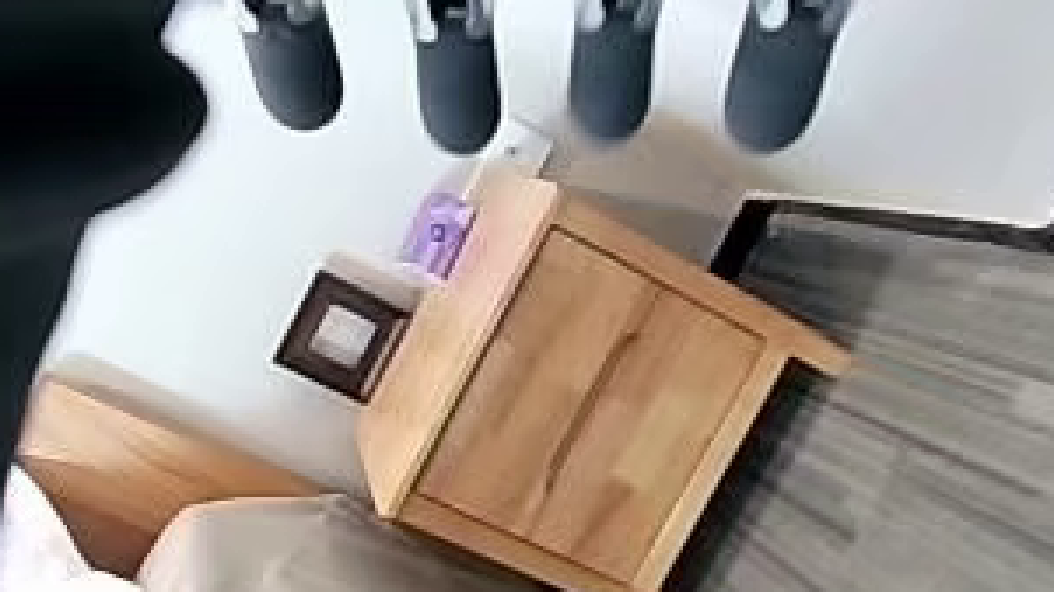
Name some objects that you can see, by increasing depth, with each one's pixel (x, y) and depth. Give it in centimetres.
- purple box: [439, 229], 138.8 cm
- wooden bed: [117, 471], 138.9 cm
- dark picture frame: [341, 334], 145.9 cm

